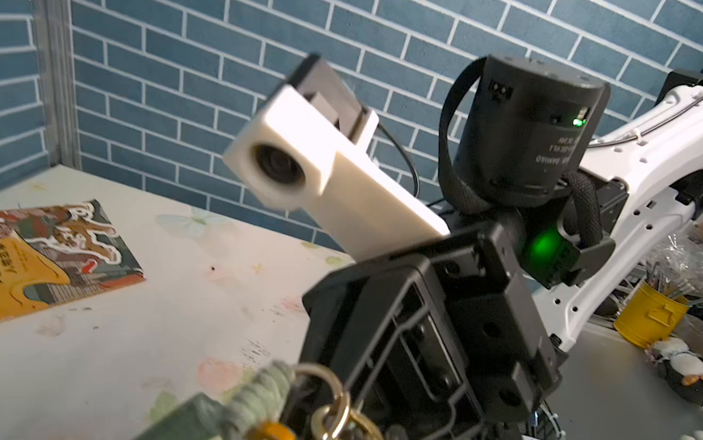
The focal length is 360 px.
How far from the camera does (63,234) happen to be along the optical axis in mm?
505

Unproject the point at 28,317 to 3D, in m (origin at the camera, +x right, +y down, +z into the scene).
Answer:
(-0.351, 0.099, 0.413)

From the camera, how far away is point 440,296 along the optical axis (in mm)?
137

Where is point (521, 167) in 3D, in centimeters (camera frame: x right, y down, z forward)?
(8.3, -2.3, 17.1)

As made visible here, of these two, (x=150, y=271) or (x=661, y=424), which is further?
(x=661, y=424)

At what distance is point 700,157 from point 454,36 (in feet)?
1.22

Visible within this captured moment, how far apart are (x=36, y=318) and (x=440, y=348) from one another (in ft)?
1.56

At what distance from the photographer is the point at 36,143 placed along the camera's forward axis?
644 millimetres

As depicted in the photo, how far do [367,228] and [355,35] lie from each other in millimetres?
512

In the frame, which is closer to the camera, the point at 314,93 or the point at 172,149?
the point at 314,93

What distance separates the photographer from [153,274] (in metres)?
0.51

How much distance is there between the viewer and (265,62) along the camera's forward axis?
1.978 ft

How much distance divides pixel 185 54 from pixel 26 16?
0.22 metres

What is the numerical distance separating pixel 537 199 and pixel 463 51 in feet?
1.54

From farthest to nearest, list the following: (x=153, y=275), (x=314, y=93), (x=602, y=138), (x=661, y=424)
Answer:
1. (x=661, y=424)
2. (x=153, y=275)
3. (x=602, y=138)
4. (x=314, y=93)

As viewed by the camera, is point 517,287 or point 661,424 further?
point 661,424

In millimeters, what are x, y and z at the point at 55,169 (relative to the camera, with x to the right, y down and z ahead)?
(-502, -79, 650)

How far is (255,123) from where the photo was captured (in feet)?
0.37

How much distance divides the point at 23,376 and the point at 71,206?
262 millimetres

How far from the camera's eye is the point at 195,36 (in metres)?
0.60

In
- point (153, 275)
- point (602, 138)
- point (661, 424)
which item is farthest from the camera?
point (661, 424)

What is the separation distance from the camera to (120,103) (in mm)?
654

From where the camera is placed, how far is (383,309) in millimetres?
123
